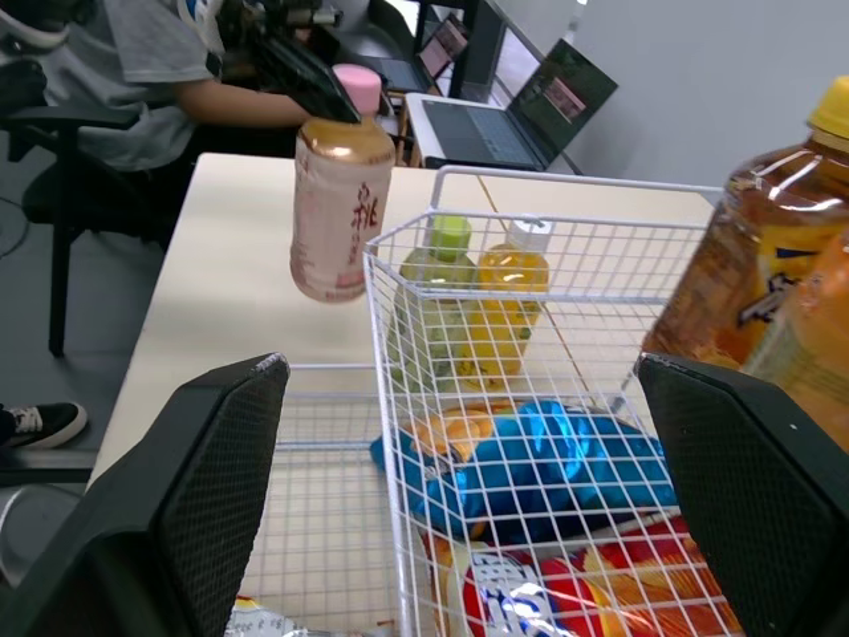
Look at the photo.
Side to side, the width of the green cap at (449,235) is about 2.7 centimeters.
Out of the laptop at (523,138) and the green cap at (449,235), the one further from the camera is the laptop.
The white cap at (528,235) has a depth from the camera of 35.7 centimeters.
